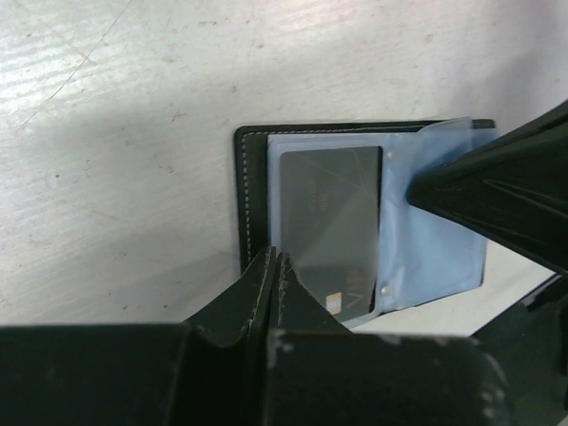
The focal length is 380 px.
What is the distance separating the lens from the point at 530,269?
0.270 meters

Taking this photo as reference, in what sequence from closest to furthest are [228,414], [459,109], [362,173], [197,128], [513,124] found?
[228,414]
[197,128]
[362,173]
[459,109]
[513,124]

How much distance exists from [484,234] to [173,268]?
0.142m

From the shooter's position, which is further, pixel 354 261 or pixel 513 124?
pixel 513 124

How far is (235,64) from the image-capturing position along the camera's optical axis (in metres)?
0.144

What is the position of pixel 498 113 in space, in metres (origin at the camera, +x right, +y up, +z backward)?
(0.127, 0.059, -0.218)

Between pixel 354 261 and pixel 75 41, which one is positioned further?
pixel 354 261

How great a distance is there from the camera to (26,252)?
126mm

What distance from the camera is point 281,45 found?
151 millimetres

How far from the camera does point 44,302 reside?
0.132 meters

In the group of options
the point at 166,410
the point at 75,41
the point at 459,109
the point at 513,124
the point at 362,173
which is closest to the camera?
the point at 166,410

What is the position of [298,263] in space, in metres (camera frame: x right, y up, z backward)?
(0.006, -0.023, -0.168)

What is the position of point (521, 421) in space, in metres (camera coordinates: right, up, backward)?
(0.199, -0.175, -0.305)

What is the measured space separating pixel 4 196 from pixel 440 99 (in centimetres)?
19.6

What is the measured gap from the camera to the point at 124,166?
0.134 metres

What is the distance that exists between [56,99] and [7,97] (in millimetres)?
13

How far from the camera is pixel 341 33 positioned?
0.162m

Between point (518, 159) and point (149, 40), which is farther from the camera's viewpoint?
point (518, 159)

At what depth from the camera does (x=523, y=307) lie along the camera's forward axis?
0.912ft

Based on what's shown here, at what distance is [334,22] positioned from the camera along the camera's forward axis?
0.523 feet

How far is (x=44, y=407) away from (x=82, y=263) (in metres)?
0.117

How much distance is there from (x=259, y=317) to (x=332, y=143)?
0.333 ft

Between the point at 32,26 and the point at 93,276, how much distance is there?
8.4 centimetres
